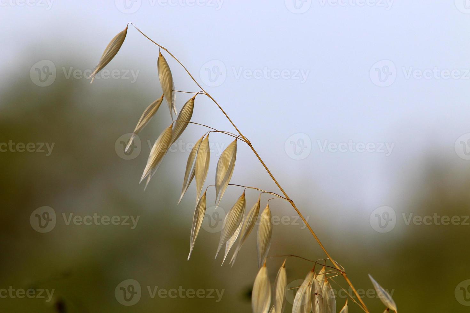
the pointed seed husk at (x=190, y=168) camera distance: 0.142m
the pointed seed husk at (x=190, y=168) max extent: 0.024m
